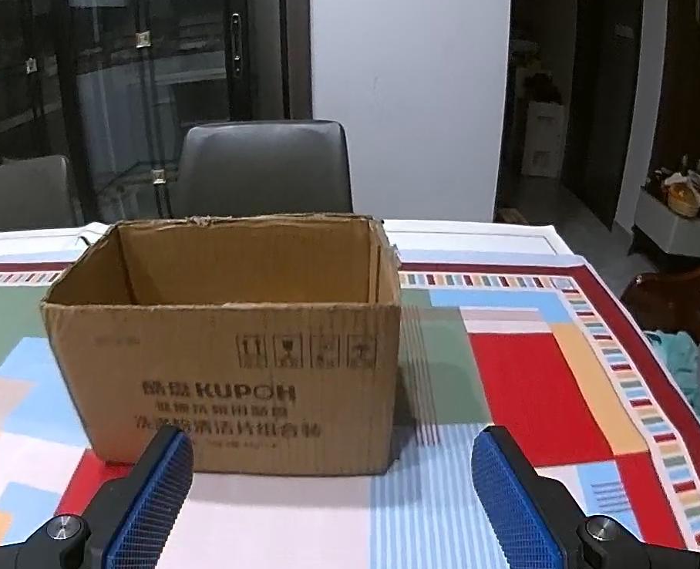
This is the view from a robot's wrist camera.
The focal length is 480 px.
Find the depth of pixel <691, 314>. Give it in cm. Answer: 70.4 centimetres.
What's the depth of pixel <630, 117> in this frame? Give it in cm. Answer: 229.8 centimetres.
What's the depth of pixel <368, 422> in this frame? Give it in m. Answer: 0.301 metres.
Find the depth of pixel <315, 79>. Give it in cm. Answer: 131.7 centimetres.
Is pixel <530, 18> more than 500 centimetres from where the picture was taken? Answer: Nope.
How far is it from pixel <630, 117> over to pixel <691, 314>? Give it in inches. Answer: 84.5 inches.
